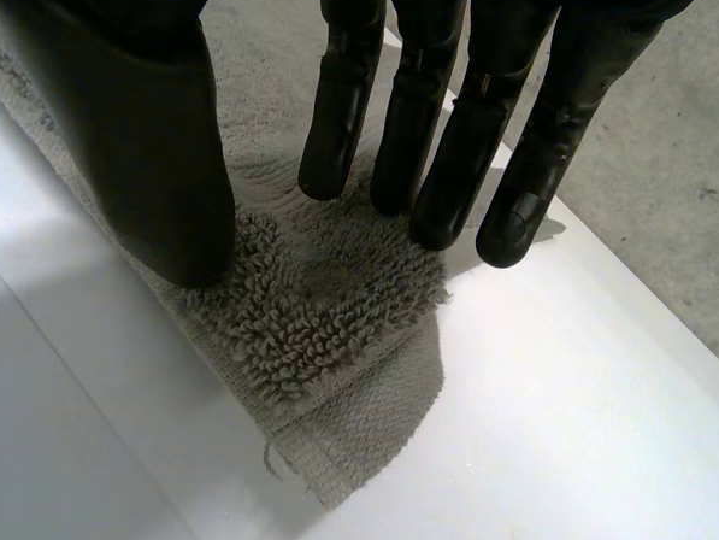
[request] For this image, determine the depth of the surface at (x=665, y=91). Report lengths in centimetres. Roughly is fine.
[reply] Around 48 centimetres.
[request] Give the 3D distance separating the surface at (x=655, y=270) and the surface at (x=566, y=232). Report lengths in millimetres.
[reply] Around 139 millimetres.
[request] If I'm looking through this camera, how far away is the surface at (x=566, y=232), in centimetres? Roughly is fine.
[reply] Around 47 centimetres.
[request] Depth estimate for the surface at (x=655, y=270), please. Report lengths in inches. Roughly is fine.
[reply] Around 21 inches.
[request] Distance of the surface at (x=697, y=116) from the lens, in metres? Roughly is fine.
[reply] Around 0.47 metres.
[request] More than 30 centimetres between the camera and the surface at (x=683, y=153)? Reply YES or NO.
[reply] YES.
